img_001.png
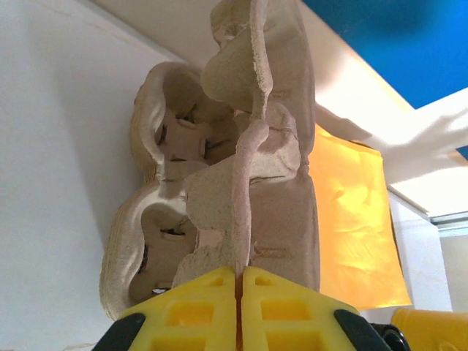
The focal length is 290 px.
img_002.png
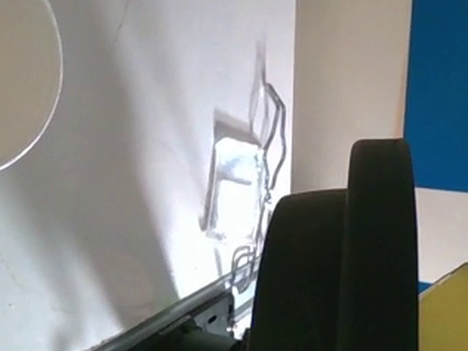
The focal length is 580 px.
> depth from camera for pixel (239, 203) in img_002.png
It's about 0.620m away.
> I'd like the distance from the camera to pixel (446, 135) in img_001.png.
0.421m from the camera.
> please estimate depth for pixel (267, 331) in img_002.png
Close to 0.079m.
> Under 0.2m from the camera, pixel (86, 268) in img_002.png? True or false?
false
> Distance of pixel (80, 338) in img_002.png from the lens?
Roughly 0.434m.
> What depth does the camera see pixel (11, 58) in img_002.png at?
Close to 0.250m.
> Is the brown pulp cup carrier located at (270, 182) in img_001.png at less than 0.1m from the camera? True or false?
false
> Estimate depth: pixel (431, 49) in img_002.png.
0.682m or so.
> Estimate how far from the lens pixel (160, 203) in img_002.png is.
That's 0.503m.
